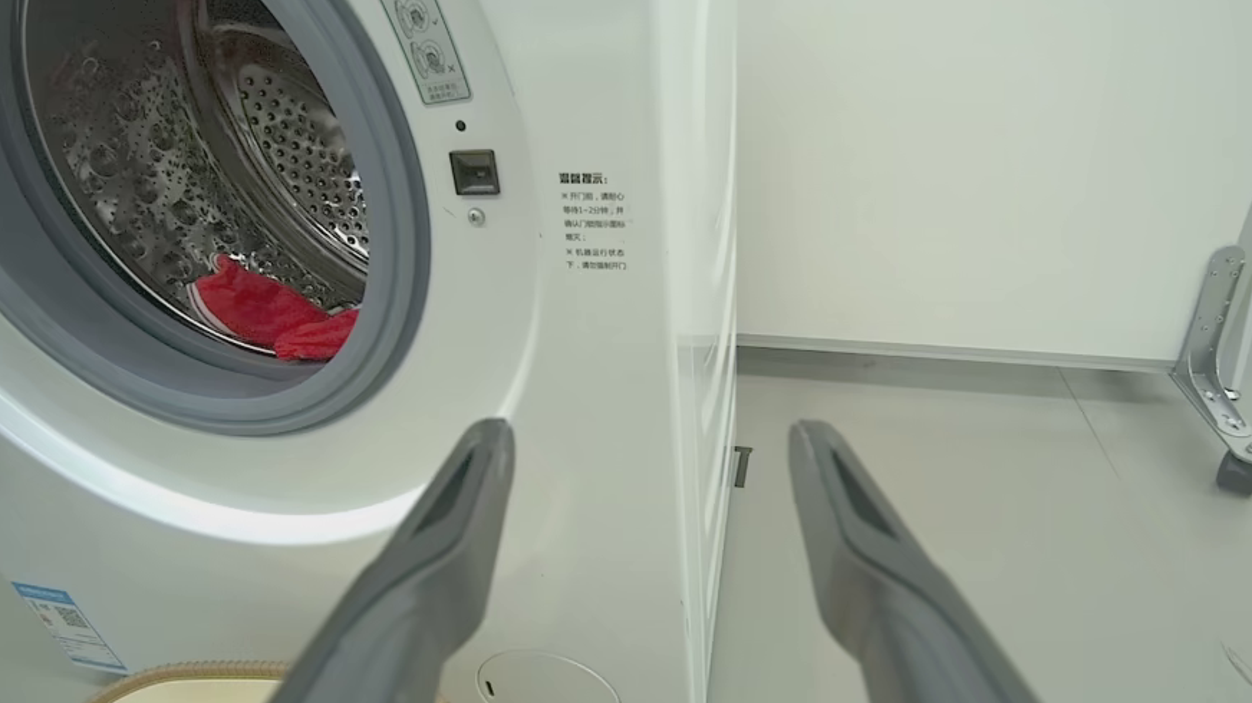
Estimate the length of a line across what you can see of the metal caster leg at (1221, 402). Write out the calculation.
True span ~ 23.6 cm
Edges: (1203, 282), (1235, 493)
Apparent span = sqrt((1235 - 1203)**2 + (493 - 282)**2) = 213 px
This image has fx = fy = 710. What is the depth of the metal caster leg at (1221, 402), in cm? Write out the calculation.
Distance = focal length * true span / apparent span = 710 * 23.6 / 213 = 78.7 cm
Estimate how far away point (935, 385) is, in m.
0.966
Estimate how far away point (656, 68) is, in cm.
27.0
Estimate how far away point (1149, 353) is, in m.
0.841
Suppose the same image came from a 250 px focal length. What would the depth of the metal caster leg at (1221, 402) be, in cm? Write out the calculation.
Distance = focal length * true span / apparent span = 250 * 23.6 / 213 = 27.7 cm
